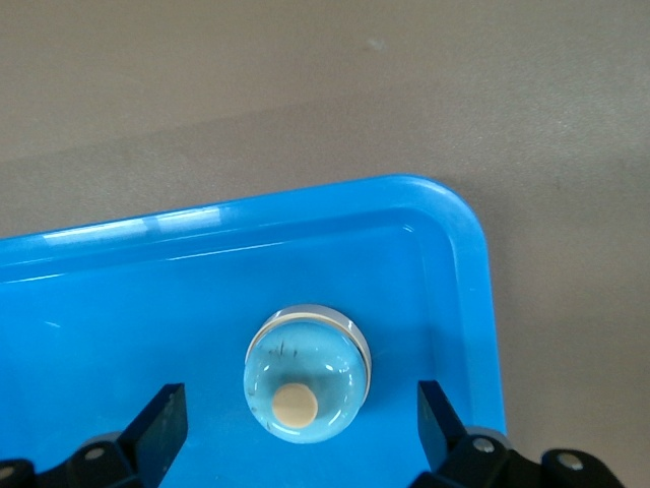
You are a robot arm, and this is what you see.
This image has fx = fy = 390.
Estimate depth: the point at [361, 399]. No need to be exact. Spell it out.
Seven inches

Where along the depth axis is the point at [308, 196], counting from the camera? No need to be exact. Spell it out.
Seven inches

How far is the point at [361, 399] to the point at [559, 260]? No need to be exact. Spell it out.
Five inches

Could you estimate how far the point at [132, 103] is from the camera? No need to be exact. Spell it out.
Eight inches

